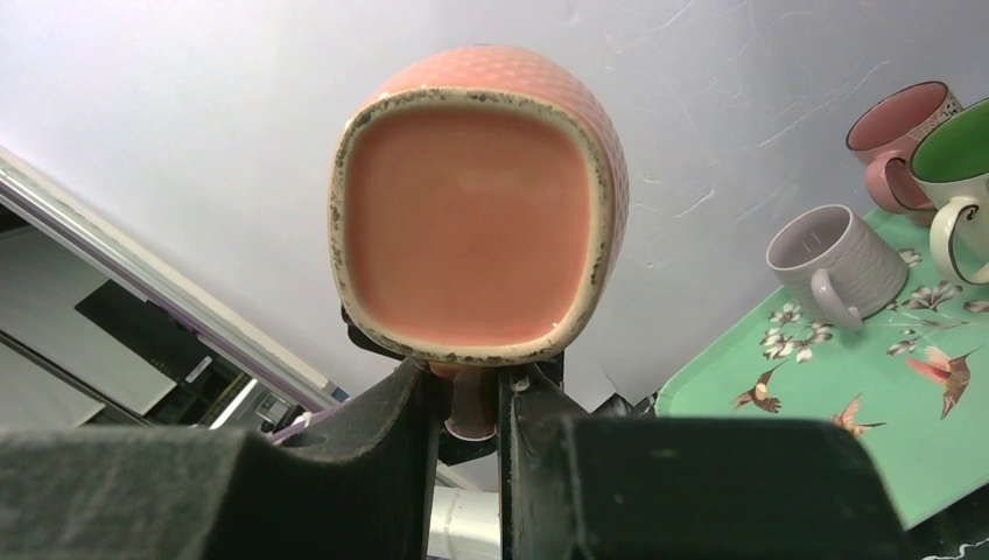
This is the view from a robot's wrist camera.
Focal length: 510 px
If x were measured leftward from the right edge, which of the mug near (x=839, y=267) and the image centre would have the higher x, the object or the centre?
The centre.
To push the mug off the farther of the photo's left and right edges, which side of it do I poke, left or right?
Right.
